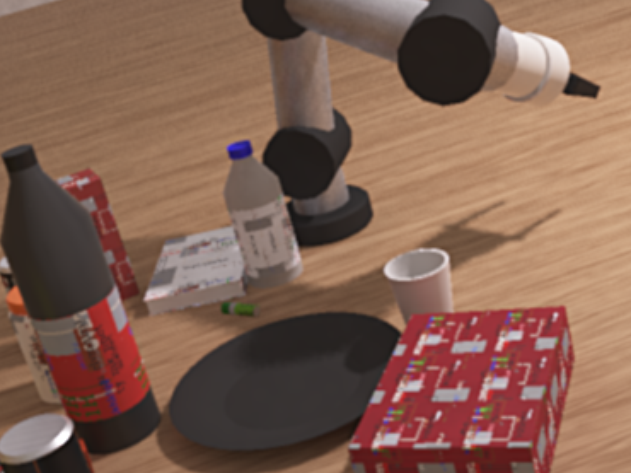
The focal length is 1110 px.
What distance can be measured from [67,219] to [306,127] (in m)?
0.447

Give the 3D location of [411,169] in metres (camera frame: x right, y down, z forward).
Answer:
(0.141, -0.097, 1.615)

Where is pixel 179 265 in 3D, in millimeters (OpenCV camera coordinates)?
(-176, 37, 1446)

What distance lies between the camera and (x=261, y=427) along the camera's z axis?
1076 mm

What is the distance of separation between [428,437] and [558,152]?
2.430 feet

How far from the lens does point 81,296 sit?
1047 mm

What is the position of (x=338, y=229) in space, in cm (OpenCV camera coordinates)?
(3.0, -0.9, 143.5)

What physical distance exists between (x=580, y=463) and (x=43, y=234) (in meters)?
0.514

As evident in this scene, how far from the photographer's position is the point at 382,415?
941mm

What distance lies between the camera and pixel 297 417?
107.7 centimetres

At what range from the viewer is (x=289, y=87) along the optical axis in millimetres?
1383

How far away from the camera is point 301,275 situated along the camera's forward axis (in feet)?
4.522

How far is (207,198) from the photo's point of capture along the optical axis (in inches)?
67.63

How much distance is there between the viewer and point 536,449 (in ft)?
2.857

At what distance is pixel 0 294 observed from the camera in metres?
1.568
